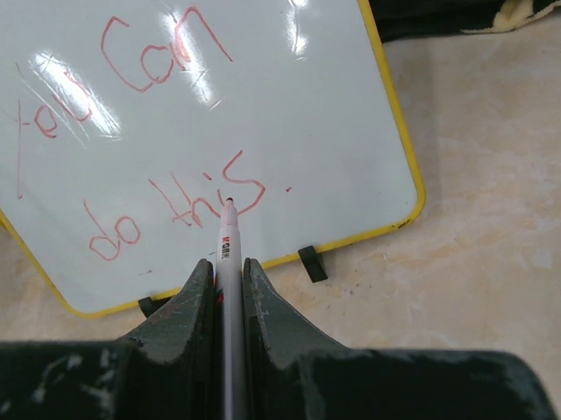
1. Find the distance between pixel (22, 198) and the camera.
Approximately 0.323 m.
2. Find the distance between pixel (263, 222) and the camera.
Approximately 0.313 m.
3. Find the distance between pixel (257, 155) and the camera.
Approximately 0.290 m.
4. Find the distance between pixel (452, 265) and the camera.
Approximately 0.308 m.
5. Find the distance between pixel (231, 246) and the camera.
Approximately 0.154 m.
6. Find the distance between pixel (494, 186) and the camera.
Approximately 0.325 m.
